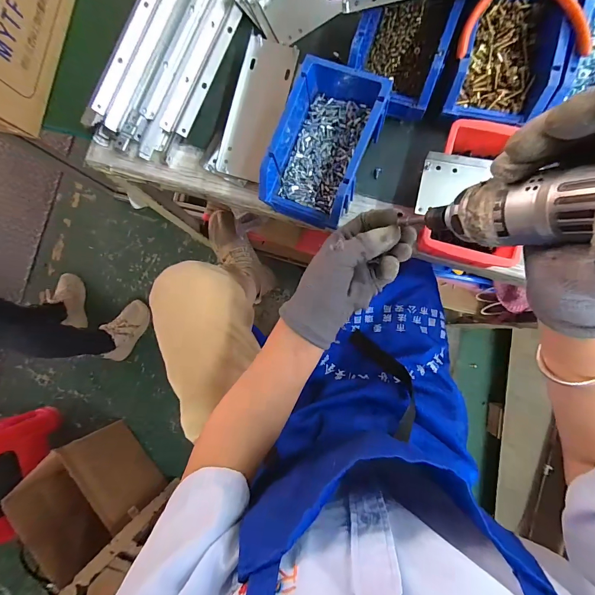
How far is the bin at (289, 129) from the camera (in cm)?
38.8
